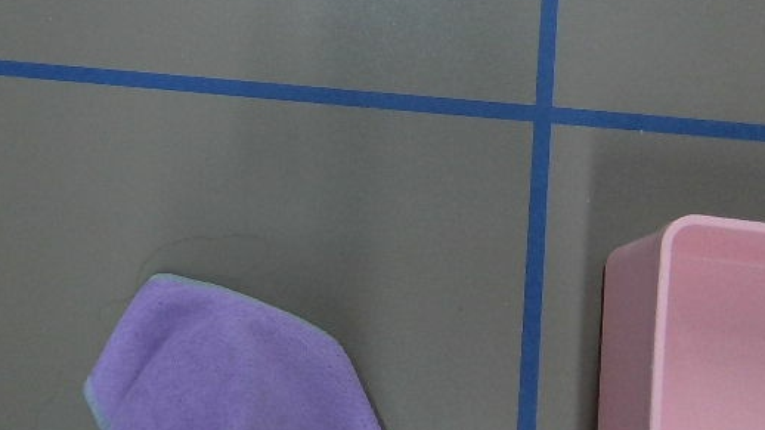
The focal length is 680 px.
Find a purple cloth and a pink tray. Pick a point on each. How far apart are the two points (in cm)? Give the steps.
Purple cloth: at (223, 398), depth ~ 33.8 cm
Pink tray: at (699, 312), depth ~ 37.2 cm
Gap in the image plane ~ 25.7 cm
Depth gap = 37.2 - 33.8 = 3.4 cm
Straight-line distance = sqrt(gap in the image plane**2 + depth gap**2) = sqrt(25.7**2 + 3.4**2) = 25.9 cm
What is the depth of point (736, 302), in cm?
37.2
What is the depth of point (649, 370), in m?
0.290
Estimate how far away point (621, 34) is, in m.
0.407
